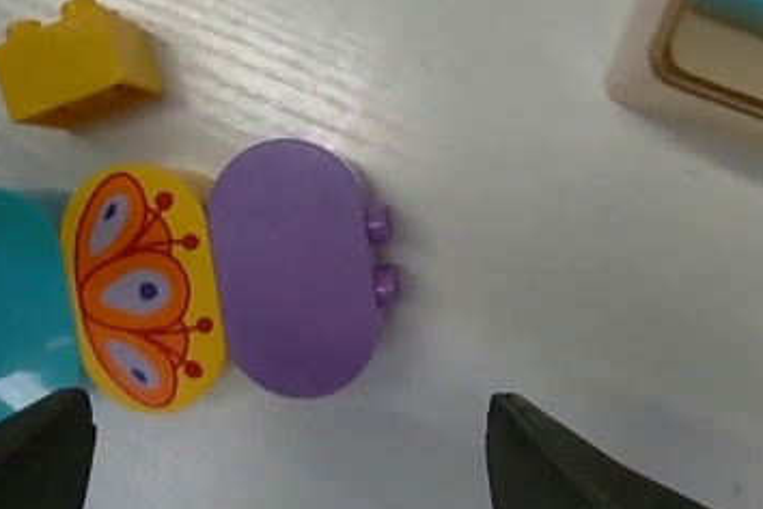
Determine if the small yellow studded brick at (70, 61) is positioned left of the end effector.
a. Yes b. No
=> a. Yes
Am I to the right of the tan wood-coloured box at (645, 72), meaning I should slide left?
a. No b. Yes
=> a. No
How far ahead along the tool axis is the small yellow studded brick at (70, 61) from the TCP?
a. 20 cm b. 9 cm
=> b. 9 cm
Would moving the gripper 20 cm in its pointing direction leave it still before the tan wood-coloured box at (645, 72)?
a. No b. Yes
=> a. No
